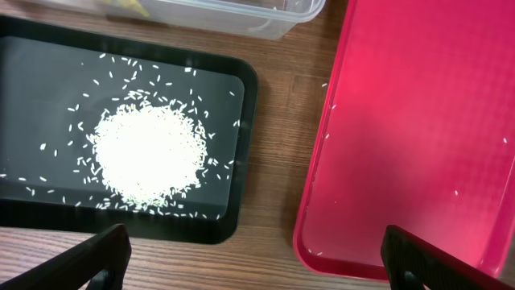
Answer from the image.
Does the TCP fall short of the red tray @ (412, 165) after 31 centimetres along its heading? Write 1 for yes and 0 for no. 0
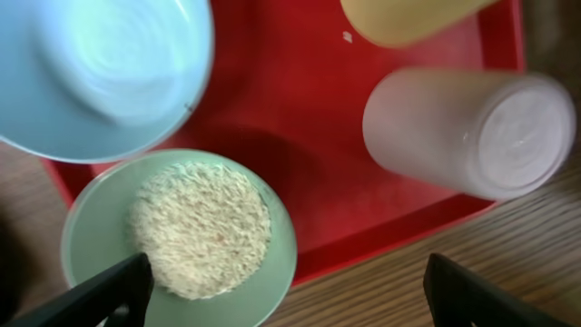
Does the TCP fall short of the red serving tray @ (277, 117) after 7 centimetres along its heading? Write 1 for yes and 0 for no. 1
